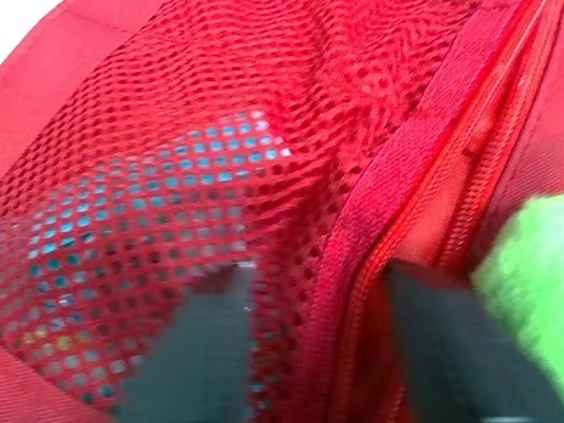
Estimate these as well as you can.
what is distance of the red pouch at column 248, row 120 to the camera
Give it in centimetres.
11.8
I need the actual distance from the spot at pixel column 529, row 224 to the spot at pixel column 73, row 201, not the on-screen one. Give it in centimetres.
10.0
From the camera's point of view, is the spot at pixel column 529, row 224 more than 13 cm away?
no
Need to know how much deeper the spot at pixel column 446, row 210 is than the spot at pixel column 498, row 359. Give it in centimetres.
3.9
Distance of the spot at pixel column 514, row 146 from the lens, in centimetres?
11.0
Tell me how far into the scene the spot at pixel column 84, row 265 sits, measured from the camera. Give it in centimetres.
10.7
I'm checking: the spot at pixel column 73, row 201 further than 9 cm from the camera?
yes
